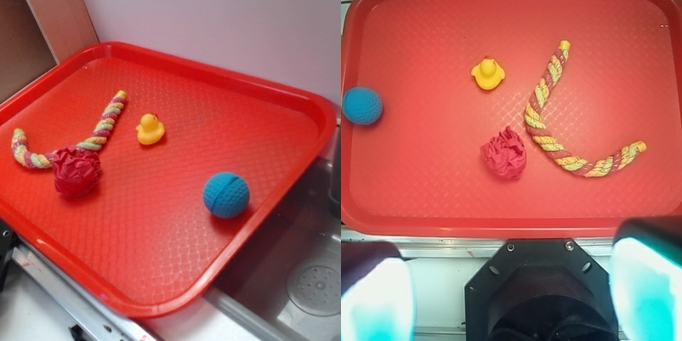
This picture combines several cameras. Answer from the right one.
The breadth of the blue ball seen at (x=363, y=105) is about 39 mm.
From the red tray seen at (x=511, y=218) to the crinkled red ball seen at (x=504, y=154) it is 71 mm.
